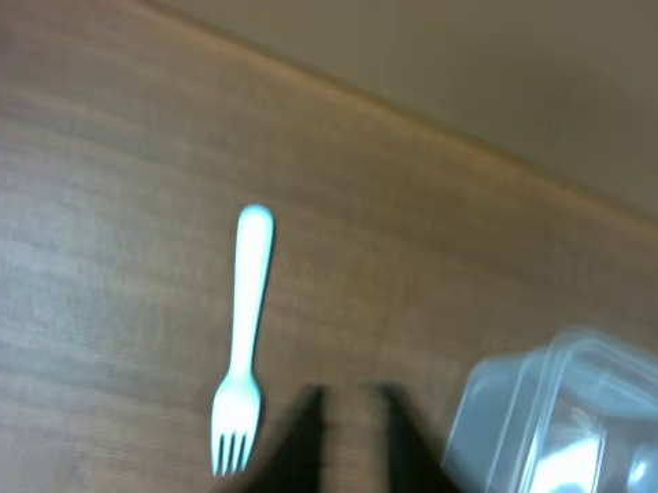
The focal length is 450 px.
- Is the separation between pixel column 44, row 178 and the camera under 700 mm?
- yes
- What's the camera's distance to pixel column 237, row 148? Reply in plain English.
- Its depth is about 311 mm.
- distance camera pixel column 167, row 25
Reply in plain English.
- About 326 mm from the camera.
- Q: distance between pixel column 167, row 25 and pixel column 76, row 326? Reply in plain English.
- 216 mm or so.
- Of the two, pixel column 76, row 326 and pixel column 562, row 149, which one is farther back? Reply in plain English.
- pixel column 562, row 149
